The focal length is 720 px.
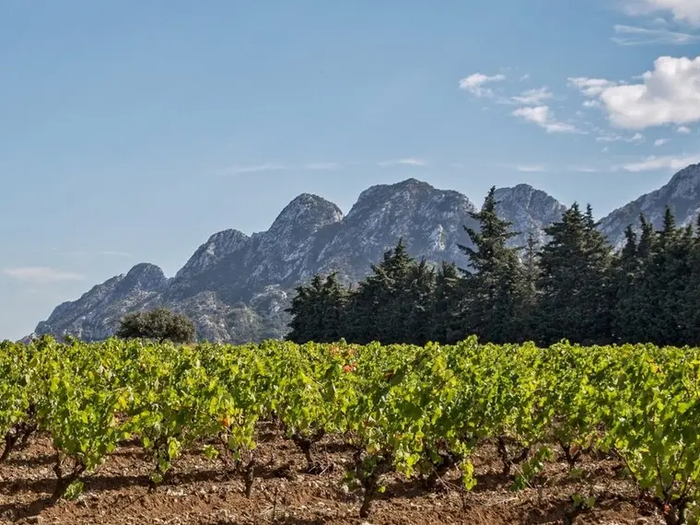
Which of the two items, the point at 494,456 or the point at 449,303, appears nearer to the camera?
the point at 494,456

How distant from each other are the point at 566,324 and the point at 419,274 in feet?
44.4

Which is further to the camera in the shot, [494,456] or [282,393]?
[494,456]

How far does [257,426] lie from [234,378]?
4.90m

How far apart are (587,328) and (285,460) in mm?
38655

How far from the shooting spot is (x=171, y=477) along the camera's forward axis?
10.5 meters

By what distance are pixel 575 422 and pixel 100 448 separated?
581cm

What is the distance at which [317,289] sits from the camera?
6150cm

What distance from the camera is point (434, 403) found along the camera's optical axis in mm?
8761

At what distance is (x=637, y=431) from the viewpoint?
6.98 meters

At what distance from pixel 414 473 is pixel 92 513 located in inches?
178

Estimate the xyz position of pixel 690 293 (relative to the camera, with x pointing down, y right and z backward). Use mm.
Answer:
(1710, 18778, -40603)

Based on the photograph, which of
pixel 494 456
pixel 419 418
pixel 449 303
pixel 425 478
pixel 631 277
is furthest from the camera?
pixel 449 303

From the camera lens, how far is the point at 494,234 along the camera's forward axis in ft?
190

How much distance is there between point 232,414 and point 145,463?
360 centimetres

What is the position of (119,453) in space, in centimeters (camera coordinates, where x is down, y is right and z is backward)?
(331, -399, -1230)

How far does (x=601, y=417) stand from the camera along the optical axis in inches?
357

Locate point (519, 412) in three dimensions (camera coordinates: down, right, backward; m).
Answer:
(2.05, 2.30, -9.94)

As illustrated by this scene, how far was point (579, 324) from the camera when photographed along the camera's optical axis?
46717 mm

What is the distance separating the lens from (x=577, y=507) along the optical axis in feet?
26.8

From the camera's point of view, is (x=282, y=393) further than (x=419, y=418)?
Yes

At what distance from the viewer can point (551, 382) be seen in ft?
35.2

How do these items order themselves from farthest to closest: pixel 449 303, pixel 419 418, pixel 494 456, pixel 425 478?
pixel 449 303
pixel 494 456
pixel 425 478
pixel 419 418
